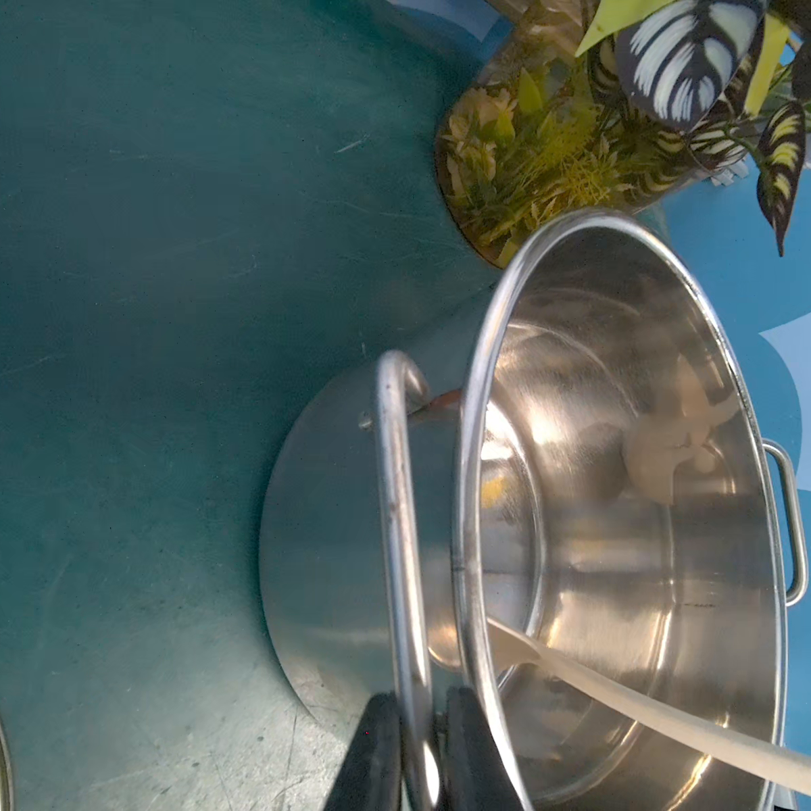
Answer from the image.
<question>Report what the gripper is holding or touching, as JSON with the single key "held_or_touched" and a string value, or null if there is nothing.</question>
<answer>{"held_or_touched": "pot handle"}</answer>
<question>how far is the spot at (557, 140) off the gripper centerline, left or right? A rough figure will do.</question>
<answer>0.09 metres to the right</answer>
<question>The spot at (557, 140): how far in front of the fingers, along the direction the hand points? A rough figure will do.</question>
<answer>~0.29 metres</answer>
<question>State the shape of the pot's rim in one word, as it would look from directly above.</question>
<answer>Round</answer>
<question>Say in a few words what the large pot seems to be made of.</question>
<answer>Shiny metal, likely stainless steel</answer>
